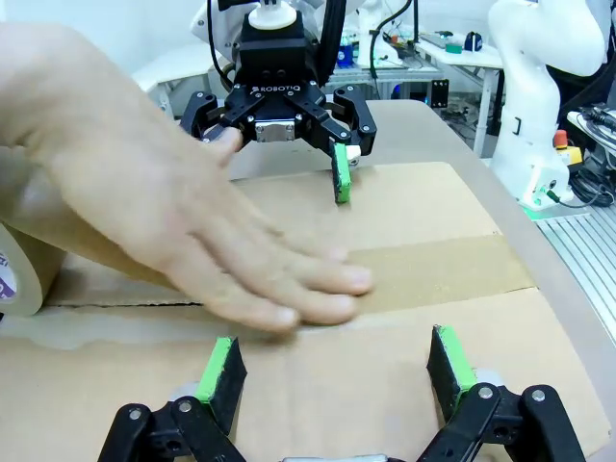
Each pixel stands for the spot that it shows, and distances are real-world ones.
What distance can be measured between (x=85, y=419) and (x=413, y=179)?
266 millimetres

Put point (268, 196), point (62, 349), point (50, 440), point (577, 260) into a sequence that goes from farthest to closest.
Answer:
point (577, 260) > point (268, 196) > point (62, 349) > point (50, 440)

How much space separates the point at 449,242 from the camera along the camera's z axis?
0.691 feet

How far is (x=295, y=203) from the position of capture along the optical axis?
250 mm

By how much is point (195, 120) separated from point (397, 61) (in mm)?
1469

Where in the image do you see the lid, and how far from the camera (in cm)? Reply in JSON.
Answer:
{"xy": [423, 212], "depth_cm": 23.3}

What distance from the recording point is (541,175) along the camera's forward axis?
55.7 cm

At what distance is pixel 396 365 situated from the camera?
0.140 metres

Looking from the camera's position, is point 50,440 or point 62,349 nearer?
point 50,440

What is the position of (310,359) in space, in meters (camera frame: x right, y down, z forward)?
(0.001, 0.054, 0.146)

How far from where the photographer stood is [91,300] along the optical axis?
0.197m

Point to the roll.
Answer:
[19, 273]

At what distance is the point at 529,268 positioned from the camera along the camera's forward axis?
31.4 centimetres

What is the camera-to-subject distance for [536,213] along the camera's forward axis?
0.578m

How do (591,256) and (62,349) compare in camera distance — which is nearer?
(62,349)

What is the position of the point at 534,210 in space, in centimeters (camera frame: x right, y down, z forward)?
(44.1, -5.1, 58.0)

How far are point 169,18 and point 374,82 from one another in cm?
195.8

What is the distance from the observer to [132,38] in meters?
2.064

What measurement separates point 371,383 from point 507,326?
2.91 inches
